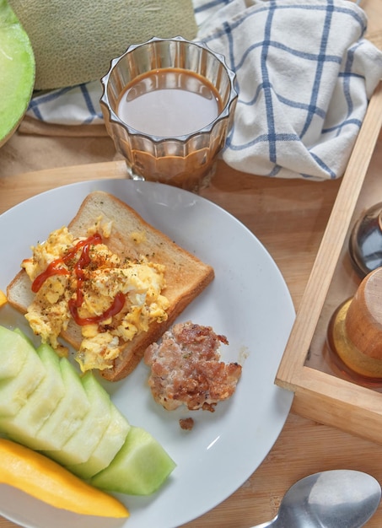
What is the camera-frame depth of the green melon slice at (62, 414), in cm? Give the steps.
Opposite edges: (67, 360), (39, 450)
Real size parallel to the image plane ≈ 5.9 cm
Apparent size = sqrt((67 - 39)^2 + (450 - 360)^2) = 94 px
Focal length ≈ 790 px
Distance from the camera = focal length * real size / apparent size = 790 * 5.9 / 94 = 49.6 cm
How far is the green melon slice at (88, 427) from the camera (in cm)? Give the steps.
Opposite edges: (102, 386), (64, 466)
Real size parallel to the image plane ≈ 5.6 cm
Apparent size = sqrt((102 - 64)^2 + (466 - 386)^2) = 89 px
Distance from the camera = focal length * real size / apparent size = 790 * 5.6 / 89 = 49.7 cm
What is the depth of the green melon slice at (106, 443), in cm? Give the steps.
Opposite edges: (121, 413), (78, 476)
Real size parallel to the image plane ≈ 4.9 cm
Apparent size = sqrt((121 - 78)^2 + (476 - 413)^2) = 76 px
Distance from the camera = focal length * real size / apparent size = 790 * 4.9 / 76 = 50.9 cm
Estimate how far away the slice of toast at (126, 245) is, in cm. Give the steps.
Opposite edges: (22, 268), (141, 359)
Real size parallel to the image plane ≈ 10.8 cm
Apparent size = sqrt((141 - 22)^2 + (359 - 268)^2) = 150 px
Distance from the camera = focal length * real size / apparent size = 790 * 10.8 / 150 = 56.9 cm
